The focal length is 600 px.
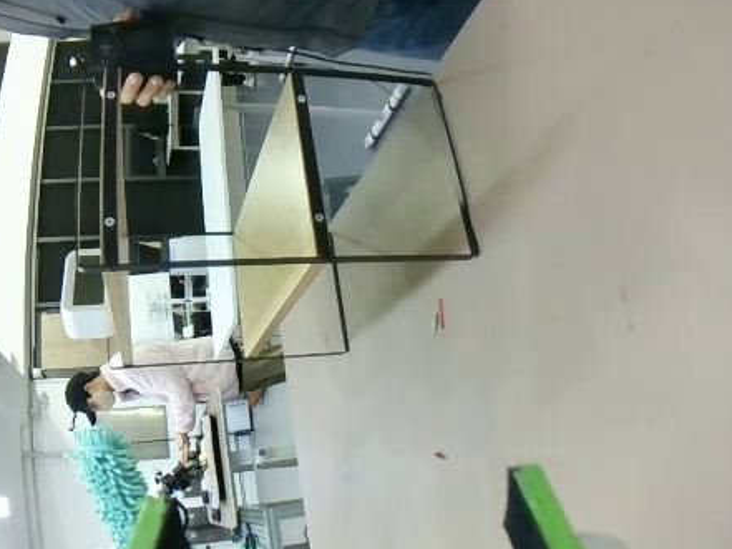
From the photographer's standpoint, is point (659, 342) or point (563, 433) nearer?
point (659, 342)

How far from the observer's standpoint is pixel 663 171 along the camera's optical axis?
353 mm

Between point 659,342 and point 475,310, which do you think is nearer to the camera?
point 659,342

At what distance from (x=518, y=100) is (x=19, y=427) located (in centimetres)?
546.3

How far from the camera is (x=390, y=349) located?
766mm

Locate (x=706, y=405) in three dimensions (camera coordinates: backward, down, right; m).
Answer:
(-0.322, 0.077, 0.212)

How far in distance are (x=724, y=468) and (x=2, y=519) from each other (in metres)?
4.923

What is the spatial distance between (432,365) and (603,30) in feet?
1.320

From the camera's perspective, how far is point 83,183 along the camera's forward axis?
5.575 m

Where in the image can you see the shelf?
[276, 183]

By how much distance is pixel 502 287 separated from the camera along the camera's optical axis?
532 mm

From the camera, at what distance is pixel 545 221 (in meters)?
0.472

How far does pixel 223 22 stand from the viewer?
693mm

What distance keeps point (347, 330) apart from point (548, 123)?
52.8 cm

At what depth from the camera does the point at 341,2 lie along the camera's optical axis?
70.4 centimetres

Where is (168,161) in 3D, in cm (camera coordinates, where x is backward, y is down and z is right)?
(-621.9, -125.5, -214.0)

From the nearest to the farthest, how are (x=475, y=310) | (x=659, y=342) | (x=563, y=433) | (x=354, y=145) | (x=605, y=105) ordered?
1. (x=659, y=342)
2. (x=605, y=105)
3. (x=563, y=433)
4. (x=475, y=310)
5. (x=354, y=145)

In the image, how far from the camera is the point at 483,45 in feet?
1.756
